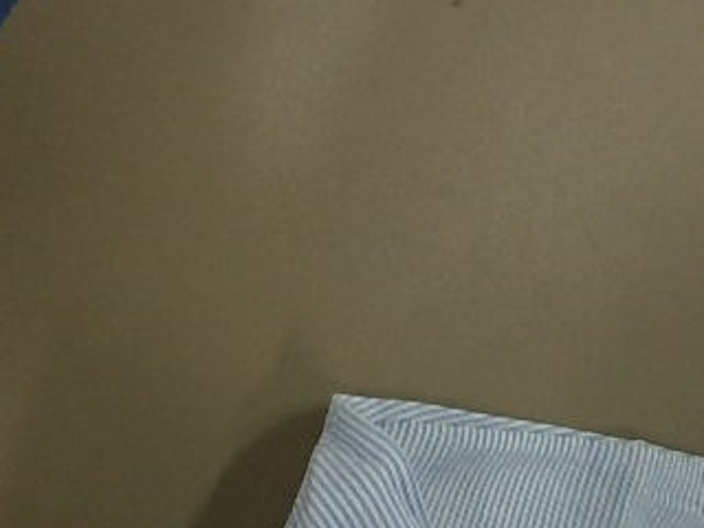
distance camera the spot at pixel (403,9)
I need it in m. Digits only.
0.332

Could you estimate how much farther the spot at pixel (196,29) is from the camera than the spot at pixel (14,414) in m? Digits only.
0.045

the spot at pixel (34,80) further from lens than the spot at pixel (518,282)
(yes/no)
No

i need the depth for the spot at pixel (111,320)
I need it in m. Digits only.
0.272

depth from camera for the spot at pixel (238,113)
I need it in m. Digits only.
0.300

